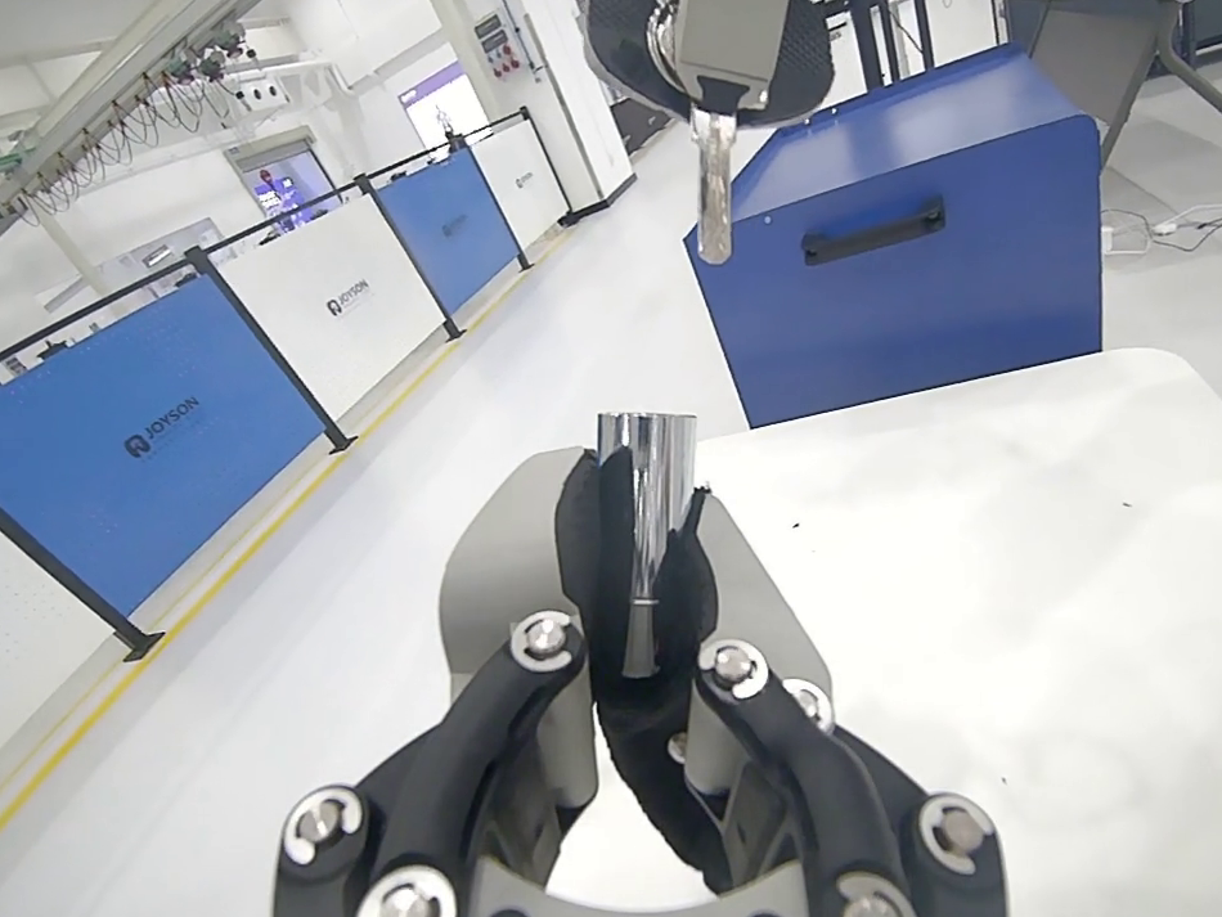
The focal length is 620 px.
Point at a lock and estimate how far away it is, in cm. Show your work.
Position in the image: (646, 489)
Edges: (636, 670), (648, 413)
Size in pixels = sqrt((648 - 636)**2 + (670 - 413)**2) = 257 px
Physical size ~ 4.8 cm
Depth = focal length * physical size / size in pixels = 620 * 4.8 / 257 = 11.6 cm
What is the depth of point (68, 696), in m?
2.30
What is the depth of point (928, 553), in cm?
47.9
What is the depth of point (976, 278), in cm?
61.0
